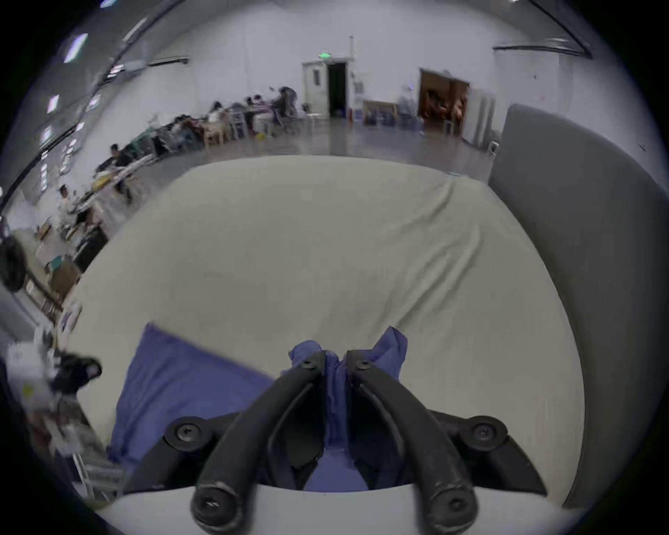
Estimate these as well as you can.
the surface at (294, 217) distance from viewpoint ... 571 mm.
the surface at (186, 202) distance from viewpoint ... 724 mm.
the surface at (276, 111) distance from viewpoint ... 3187 mm.
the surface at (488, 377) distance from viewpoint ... 254 mm.
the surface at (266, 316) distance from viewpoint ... 360 mm.
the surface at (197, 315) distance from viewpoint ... 354 mm.
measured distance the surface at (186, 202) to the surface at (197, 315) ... 674 mm.
